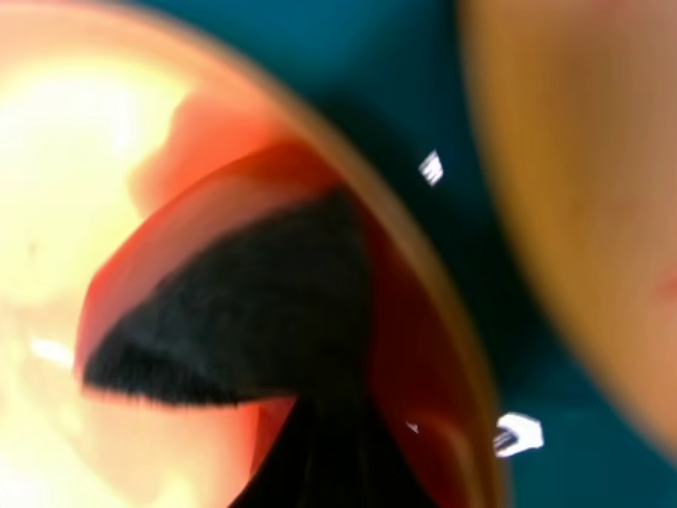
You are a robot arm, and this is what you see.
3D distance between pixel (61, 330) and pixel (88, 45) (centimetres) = 8
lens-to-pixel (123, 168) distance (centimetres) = 11
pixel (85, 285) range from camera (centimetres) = 12
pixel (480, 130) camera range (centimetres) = 8
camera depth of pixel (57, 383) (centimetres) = 13
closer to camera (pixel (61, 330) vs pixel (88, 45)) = pixel (88, 45)
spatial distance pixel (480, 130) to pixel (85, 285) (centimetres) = 10
